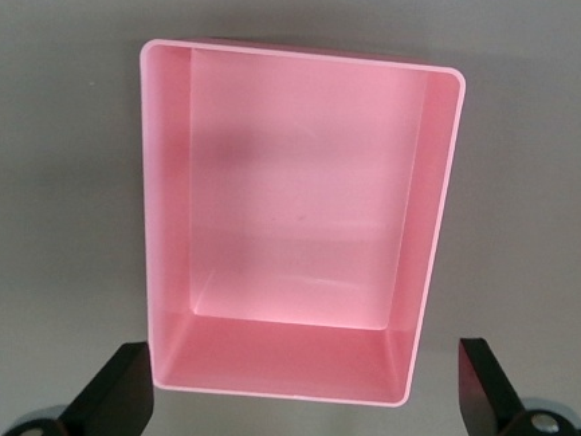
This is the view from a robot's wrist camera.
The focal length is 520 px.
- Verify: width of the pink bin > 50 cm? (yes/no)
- no
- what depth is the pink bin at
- about 51.5 cm
